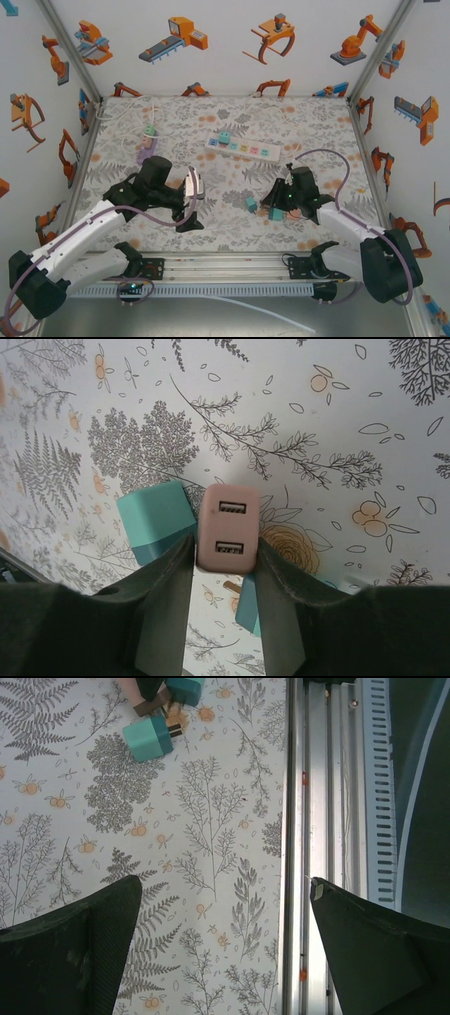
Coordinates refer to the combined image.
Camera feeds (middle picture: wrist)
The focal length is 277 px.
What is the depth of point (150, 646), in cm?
6.6
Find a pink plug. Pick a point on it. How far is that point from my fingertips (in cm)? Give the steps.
Where the fingertips would meet: at (223, 542), depth: about 14.9 cm
Pink plug: at (226, 514), depth: about 12.5 cm
Forward = object depth - fingertip depth = 12.5 - 14.9 = -2.4 cm
Right of the fingertips: about 0.2 cm
Down from the fingertips: about -1.5 cm
Total distance = sqrt(forward^2 + right^2 + down^2) = sqrt((-2.4)^2 + 0.2^2 + (-1.5)^2) = 2.8 cm
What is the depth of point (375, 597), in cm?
3.4
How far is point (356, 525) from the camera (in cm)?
13.3
